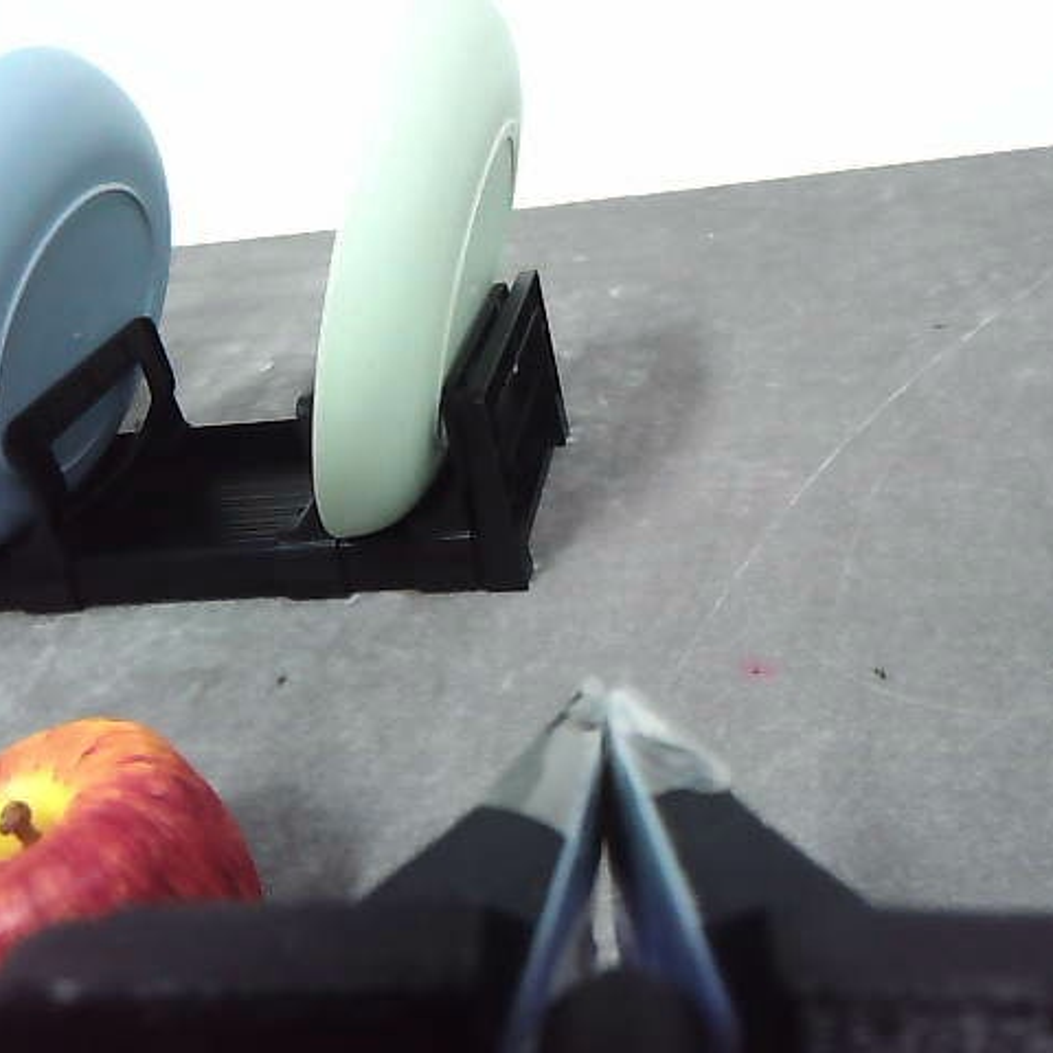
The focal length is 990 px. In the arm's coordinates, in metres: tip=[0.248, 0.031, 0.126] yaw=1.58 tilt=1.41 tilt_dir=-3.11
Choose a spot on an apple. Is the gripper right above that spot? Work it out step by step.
Apple: pixel (91, 821)
Spot straight below the gripper: below the picture
Offset right in the picture ≈ -0.114 m
Offset up in the picture ≈ 0.045 m
Picture right, in the arm's axes = (cos(yaw), sin(yaw)) = (cos(1.58), sin(1.58)) = (-0.009, 1.000)
Picture up, in the arm's axes = (-sin(yaw), cos(yaw)) = (-1.000, -0.009)
Move = offset right * picture right + offset up * picture up = -0.114 * (-0.009, 1.000) + 0.045 * (-1.000, -0.009) = (-0.044, -0.114) m
Goal = tip + move = (0.248, 0.031) + (-0.044, -0.114) = (0.204, -0.083) m
Length of the move = sqrt((-0.044)^2 + (-0.114)^2) = 0.122 m
Lined up (within 0.02 m)? 0.122 >= 0.02, so no
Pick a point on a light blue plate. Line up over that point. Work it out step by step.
Light blue plate: pixel (27, 187)
Spot straight below the gripper: below the picture
Offset right in the picture ≈ -0.186 m
Offset up in the picture ≈ 0.230 m
Picture right, in the arm's axes = (cos(yaw), sin(yaw)) = (cos(1.58), sin(1.58)) = (-0.009, 1.000)
Picture up, in the arm's axes = (-sin(yaw), cos(yaw)) = (-1.000, -0.009)
Move = offset right * picture right + offset up * picture up = -0.186 * (-0.009, 1.000) + 0.230 * (-1.000, -0.009) = (-0.228, -0.188) m
Goal = tip + move = (0.248, 0.031) + (-0.228, -0.188) = (0.020, -0.157) m
Length of the move = sqrt((-0.228)^2 + (-0.188)^2) = 0.296 m
Lined up before moving (within 0.02 m)? 0.296 >= 0.02, so no
